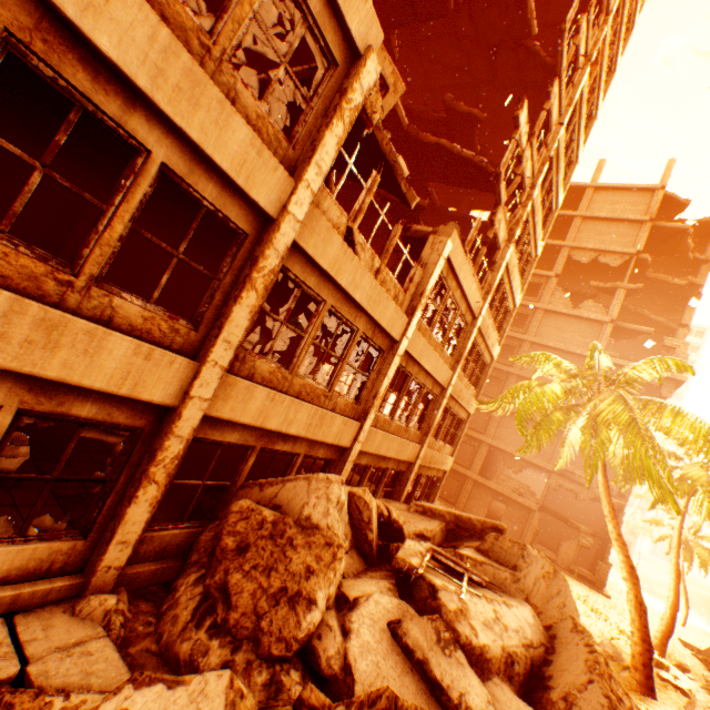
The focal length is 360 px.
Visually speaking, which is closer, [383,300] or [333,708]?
[333,708]

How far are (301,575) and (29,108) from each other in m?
8.75

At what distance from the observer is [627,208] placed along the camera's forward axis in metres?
30.3

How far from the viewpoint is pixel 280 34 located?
32.0ft

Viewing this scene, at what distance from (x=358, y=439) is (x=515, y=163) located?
67.0ft

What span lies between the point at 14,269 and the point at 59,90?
5.49ft

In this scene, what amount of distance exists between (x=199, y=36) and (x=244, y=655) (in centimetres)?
698

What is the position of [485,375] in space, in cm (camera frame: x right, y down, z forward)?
(657, 103, 1789)

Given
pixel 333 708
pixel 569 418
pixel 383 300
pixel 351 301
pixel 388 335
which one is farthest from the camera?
pixel 569 418

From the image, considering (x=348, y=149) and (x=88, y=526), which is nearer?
(x=88, y=526)

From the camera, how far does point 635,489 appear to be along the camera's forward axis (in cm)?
4594

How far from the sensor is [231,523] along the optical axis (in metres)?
5.16

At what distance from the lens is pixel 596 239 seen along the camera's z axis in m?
30.6

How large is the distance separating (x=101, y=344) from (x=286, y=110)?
21.6 feet

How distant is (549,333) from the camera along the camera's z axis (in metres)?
29.9

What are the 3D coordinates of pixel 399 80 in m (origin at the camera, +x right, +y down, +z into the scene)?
(1.19, -7.28, 9.41)

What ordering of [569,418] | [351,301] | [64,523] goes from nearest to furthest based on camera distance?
[64,523], [351,301], [569,418]

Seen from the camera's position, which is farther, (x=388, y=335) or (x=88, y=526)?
(x=388, y=335)

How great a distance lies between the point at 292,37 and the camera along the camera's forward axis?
31.3ft

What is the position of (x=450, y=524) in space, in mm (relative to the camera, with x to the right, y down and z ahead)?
(2815, 4963, 10414)

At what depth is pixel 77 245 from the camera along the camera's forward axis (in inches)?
363

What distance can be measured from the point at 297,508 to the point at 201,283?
32.6 feet

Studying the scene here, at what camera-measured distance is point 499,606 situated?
6371 mm
